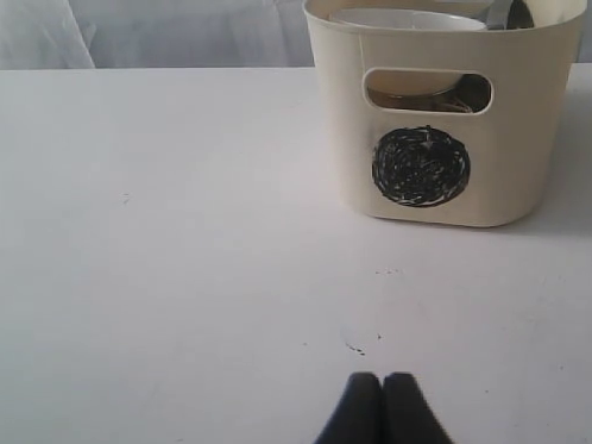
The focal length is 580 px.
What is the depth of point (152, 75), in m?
0.688
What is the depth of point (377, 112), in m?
0.372
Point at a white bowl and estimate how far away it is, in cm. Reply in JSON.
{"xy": [408, 83], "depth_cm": 37.9}
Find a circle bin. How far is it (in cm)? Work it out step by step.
Location: (466, 169)
Edge pixels: (326, 113), (559, 113)
Apparent size = 559 - 326 = 233 px
Actual size ≈ 15.0 cm
Depth = focal length · actual size / apparent size = 580 · 15.0 / 233 = 37.3 cm
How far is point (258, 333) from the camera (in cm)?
34.7
